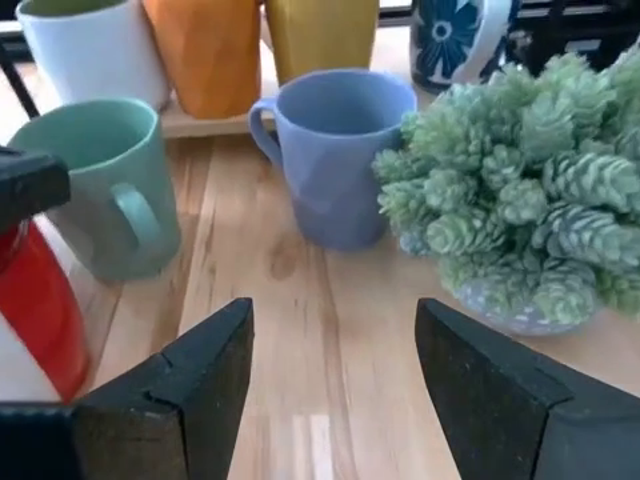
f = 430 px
(1) To tow the green mug closer to the centre of the photo, which side of it should the rope be tied to, right or left?
Solution: Right
(2) A person stands in front of the camera, facing it. Which of their hands, right or left, is farther from the green mug?
Solution: Left
